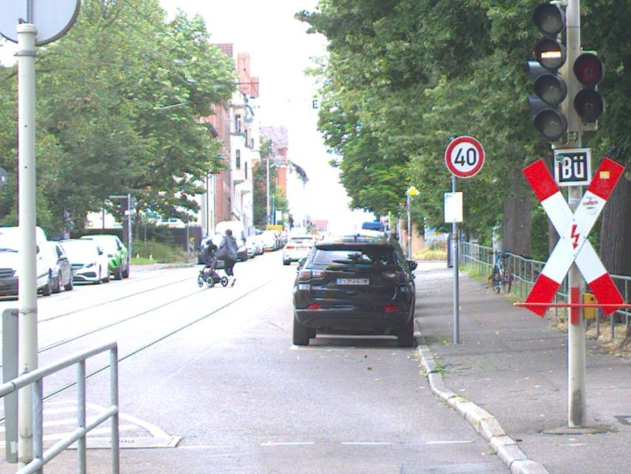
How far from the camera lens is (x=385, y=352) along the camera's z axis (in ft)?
109

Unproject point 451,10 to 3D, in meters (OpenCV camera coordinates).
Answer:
(1.50, -2.48, 26.34)

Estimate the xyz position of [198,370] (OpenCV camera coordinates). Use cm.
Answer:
(-144, 163, 2943)

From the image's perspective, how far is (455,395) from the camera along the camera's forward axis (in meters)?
24.7

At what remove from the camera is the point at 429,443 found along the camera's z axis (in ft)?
63.9

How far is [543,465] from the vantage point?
17.0 m

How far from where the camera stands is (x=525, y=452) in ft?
58.9

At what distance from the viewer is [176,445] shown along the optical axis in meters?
19.6

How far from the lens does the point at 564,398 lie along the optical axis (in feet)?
74.2

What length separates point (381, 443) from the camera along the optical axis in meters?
19.5

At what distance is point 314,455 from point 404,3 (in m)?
9.19

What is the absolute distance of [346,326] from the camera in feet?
115

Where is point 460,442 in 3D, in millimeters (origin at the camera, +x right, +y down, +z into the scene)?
(1179, 1661, 19345)
